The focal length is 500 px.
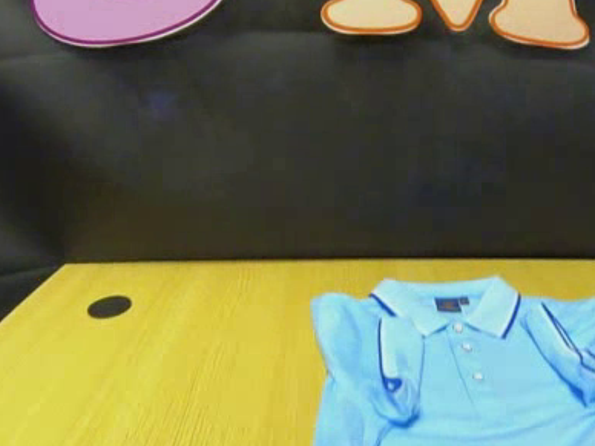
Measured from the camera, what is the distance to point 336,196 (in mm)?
593

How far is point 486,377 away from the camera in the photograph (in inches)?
14.27

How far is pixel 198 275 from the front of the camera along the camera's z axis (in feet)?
1.948

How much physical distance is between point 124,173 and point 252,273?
212 millimetres

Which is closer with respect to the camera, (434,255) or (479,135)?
(479,135)

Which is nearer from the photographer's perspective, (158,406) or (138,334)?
(158,406)

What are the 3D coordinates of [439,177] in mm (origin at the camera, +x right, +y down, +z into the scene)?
(171, -67, 580)

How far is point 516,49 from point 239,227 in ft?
1.383

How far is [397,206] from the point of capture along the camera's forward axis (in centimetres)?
59.6

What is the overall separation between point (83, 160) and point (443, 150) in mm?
439

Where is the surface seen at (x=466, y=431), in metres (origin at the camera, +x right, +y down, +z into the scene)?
(0.121, 0.166, 0.304)

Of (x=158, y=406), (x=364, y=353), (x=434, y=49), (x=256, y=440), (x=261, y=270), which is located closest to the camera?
(x=256, y=440)

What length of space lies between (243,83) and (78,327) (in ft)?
1.155

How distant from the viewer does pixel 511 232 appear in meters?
0.604

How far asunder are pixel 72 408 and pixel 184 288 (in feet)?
0.756

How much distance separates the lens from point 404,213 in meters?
0.599

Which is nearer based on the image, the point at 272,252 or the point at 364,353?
the point at 364,353

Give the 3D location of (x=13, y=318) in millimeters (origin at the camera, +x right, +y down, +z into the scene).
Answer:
(-339, 112, 501)

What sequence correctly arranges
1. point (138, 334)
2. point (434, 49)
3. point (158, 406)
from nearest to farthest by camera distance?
point (158, 406)
point (138, 334)
point (434, 49)

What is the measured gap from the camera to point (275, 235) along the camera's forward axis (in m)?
0.613

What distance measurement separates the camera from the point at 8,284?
61.2 centimetres

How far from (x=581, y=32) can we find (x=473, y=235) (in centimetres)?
34.3

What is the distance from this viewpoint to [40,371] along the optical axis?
1.314ft
